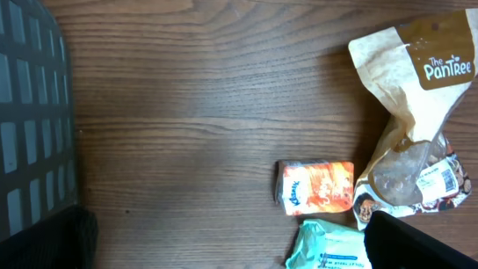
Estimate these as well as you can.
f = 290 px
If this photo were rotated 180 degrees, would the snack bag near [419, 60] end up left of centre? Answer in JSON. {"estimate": "yes"}
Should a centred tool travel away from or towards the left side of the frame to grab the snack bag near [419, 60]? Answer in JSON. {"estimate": "away from"}
